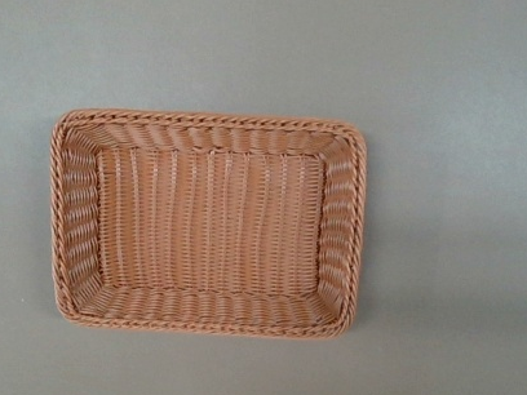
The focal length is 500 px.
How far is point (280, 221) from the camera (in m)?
0.61
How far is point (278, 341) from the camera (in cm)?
64.3
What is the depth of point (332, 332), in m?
0.57
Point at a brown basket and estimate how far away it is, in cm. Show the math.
Position in the image: (199, 221)
Edge pixels: (53, 216), (360, 231)
Size in the image = √((360 − 53)² + (231 − 216)²) = 307 px
Real size ≈ 34.3 cm
Depth = focal length × real size ÷ size in the image = 500 × 34.3 ÷ 307 = 55.9 cm
